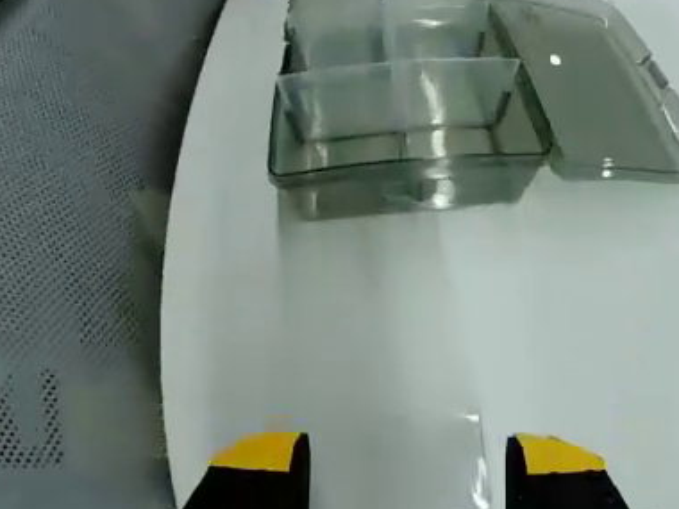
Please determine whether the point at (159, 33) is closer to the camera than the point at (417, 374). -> Nope
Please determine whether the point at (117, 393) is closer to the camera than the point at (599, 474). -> Nope
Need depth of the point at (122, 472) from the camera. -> 14.0 cm
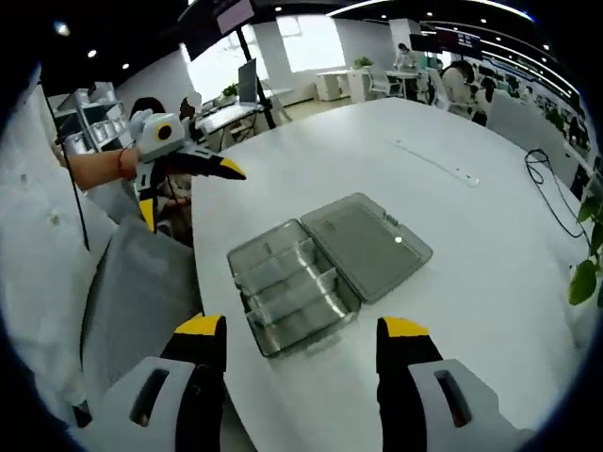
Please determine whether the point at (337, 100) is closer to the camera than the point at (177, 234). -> Nope
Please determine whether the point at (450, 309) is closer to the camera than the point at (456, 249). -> Yep
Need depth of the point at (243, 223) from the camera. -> 37.6 cm
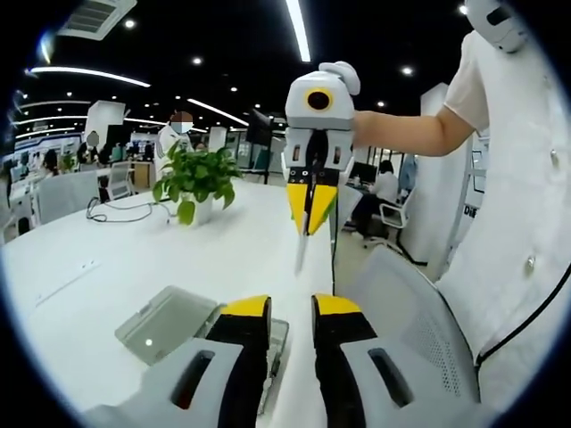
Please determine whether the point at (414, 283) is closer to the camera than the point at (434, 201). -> Yep
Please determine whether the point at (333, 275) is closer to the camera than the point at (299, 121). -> Nope
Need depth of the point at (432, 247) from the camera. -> 176.5 cm
